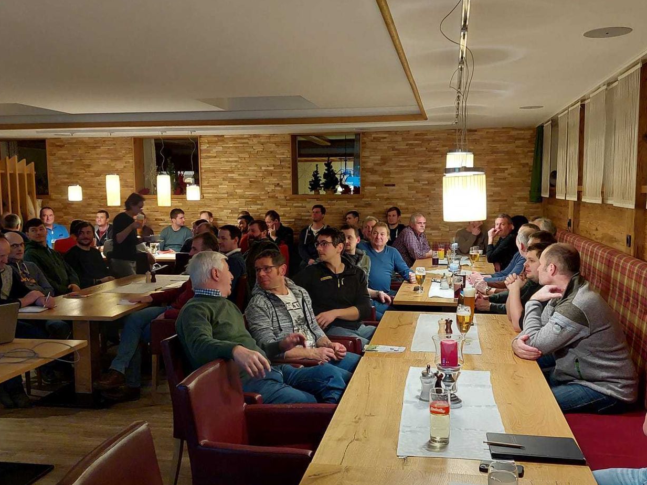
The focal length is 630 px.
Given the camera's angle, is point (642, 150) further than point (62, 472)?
Yes

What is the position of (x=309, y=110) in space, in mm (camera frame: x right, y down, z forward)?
(-214, -1973, 9532)

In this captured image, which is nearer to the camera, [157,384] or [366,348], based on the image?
[366,348]

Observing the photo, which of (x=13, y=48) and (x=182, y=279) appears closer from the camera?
(x=13, y=48)

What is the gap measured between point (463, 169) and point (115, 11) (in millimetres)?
2289

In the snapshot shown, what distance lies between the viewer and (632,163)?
16.1 ft

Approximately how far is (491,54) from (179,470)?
3.55 m

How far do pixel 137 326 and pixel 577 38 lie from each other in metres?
4.10

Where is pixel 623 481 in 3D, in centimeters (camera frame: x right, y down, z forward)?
(112, 89, 234)

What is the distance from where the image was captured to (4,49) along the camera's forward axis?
186 inches

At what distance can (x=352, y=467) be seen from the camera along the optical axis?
1.89 m

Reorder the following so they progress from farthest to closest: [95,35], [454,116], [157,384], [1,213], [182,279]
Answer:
[1,213] > [454,116] > [182,279] > [157,384] > [95,35]

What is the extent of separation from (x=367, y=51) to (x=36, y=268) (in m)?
3.55

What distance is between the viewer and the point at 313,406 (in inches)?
111

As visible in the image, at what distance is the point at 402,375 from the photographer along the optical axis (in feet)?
9.39

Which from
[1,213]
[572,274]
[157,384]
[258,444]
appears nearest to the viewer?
[258,444]

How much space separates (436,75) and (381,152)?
561 centimetres

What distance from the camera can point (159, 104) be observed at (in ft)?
26.4

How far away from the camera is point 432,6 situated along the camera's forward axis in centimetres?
338

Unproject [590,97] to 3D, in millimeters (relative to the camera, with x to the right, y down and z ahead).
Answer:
(2719, -1477, 6477)

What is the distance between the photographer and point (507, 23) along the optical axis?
3.76 meters

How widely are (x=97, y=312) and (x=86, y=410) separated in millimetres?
775

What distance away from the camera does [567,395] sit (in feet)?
10.9
